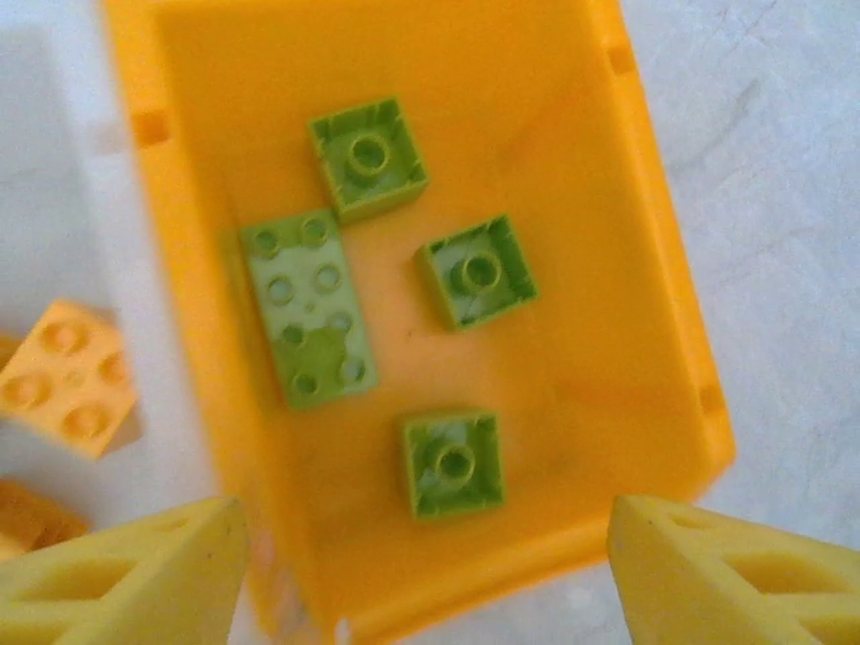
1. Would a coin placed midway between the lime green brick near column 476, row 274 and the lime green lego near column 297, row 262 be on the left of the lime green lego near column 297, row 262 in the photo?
no
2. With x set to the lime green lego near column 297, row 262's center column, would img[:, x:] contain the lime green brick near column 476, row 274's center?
yes
